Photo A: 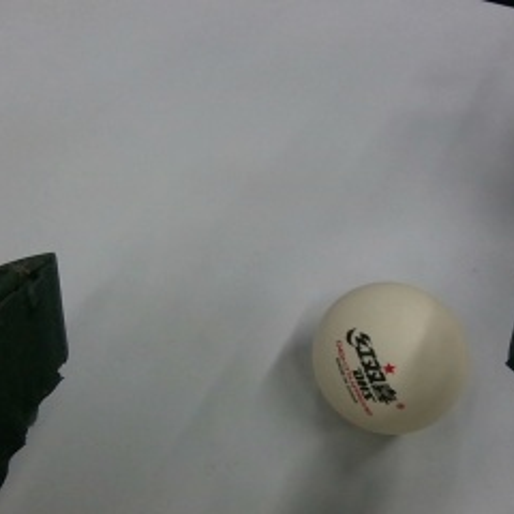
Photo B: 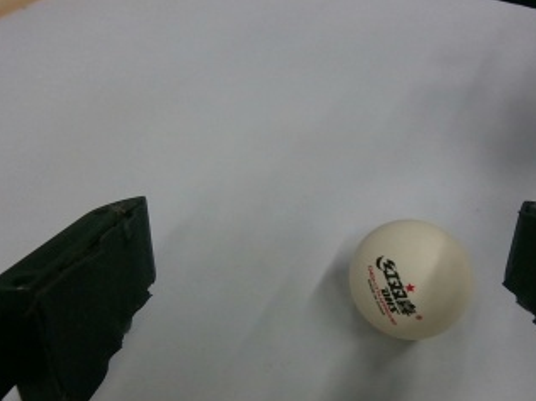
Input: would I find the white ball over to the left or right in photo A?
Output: right
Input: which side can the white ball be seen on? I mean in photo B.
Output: right
